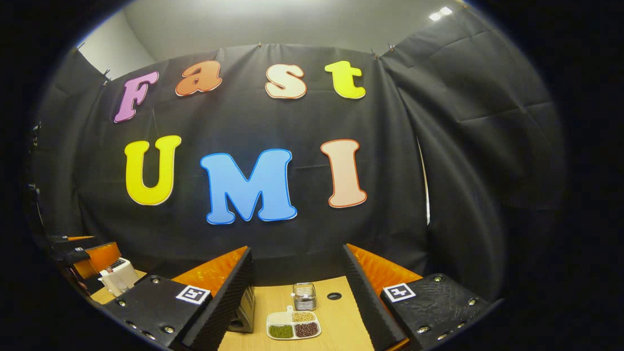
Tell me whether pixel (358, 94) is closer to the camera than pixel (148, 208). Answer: No
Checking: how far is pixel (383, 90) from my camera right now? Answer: Around 35.2 inches
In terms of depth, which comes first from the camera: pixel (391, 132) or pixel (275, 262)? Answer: Pixel (275, 262)
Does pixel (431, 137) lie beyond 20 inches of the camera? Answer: Yes
